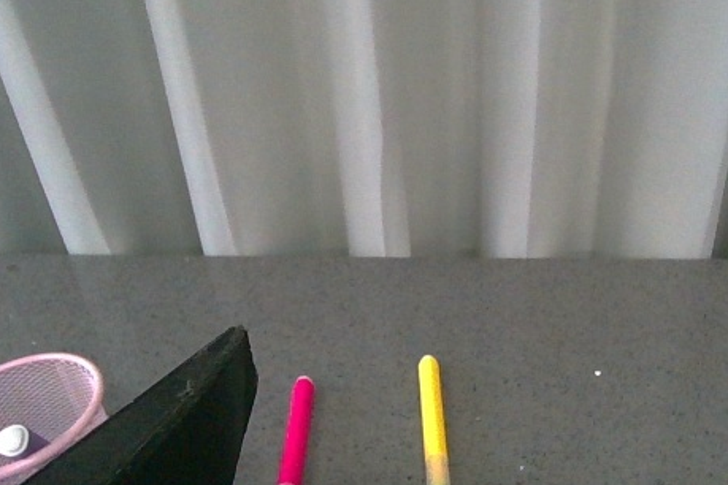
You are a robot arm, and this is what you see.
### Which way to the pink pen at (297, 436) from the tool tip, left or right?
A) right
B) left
B

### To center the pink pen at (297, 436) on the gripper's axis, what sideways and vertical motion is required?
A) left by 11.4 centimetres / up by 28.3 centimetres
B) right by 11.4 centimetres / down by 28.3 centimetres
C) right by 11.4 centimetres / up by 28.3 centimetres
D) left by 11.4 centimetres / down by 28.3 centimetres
D

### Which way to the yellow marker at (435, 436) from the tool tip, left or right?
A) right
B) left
B

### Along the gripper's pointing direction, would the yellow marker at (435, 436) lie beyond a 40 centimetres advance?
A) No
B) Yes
A

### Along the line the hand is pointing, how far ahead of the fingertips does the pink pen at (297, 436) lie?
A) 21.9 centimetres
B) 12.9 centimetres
A

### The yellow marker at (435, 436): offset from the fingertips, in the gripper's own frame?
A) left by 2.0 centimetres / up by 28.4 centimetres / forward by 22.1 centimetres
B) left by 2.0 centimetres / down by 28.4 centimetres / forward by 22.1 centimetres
B

